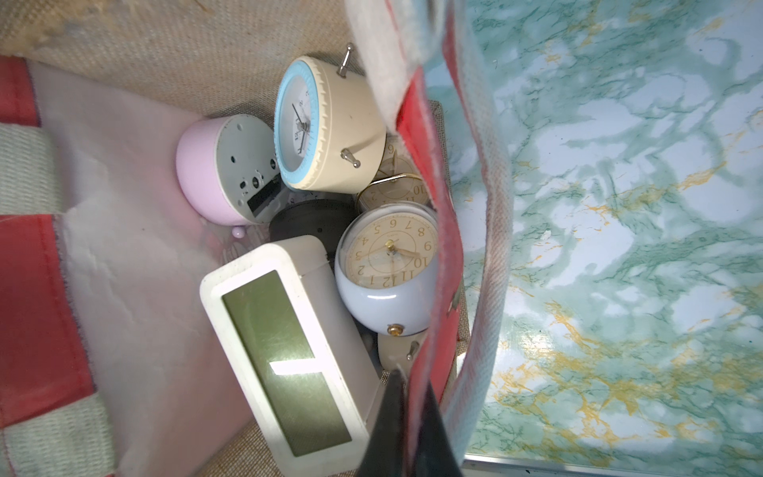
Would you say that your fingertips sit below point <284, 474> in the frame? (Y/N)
N.

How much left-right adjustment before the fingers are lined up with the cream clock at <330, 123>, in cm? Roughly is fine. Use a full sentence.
Measured left/right from the fingertips, the cream clock at <330, 123> sits 4 cm left.

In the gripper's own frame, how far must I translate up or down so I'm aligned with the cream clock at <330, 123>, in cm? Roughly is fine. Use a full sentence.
For the arm to point straight at the cream clock at <330, 123>, its up/down shift in the gripper frame is 7 cm up.

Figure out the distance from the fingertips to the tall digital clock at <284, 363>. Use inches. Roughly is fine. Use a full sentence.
Measured from the fingertips, the tall digital clock at <284, 363> is 4 in away.

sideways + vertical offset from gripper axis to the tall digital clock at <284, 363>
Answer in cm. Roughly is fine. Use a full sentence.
The alignment correction needed for the tall digital clock at <284, 363> in the end effector's frame is 7 cm left and 5 cm down.

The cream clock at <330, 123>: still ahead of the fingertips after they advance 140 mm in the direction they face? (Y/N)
N

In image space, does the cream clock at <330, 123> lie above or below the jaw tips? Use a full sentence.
In the photo, the cream clock at <330, 123> is above the jaw tips.

